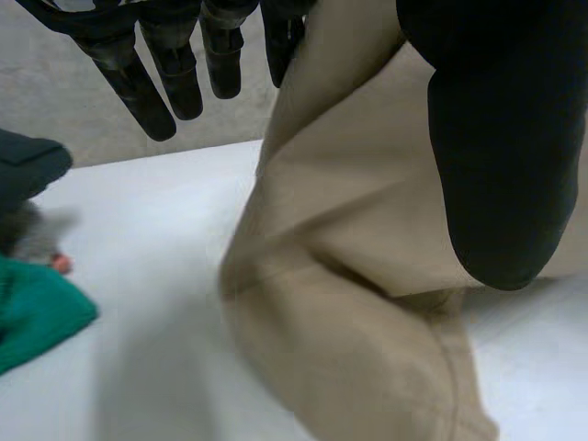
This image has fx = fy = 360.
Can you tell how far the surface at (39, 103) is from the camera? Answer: 49.8 cm
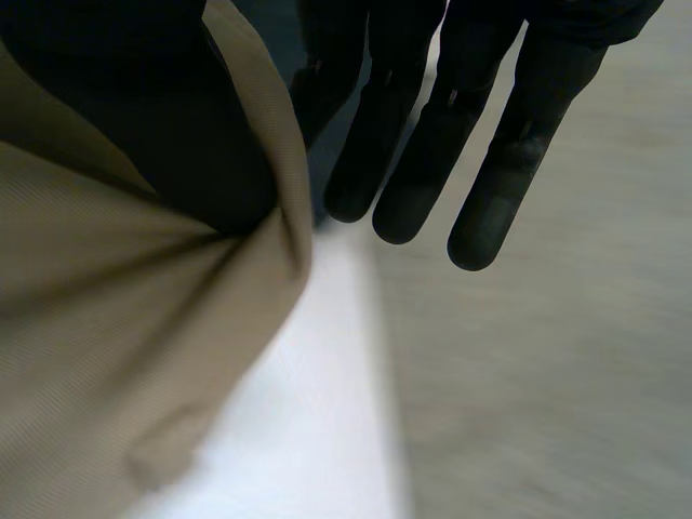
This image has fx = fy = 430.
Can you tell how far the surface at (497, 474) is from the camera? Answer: 45.1 cm
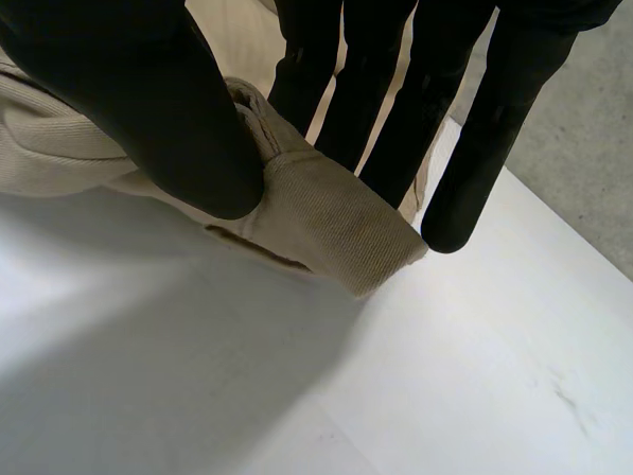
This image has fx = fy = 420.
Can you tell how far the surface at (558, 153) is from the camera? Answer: 56.9 cm
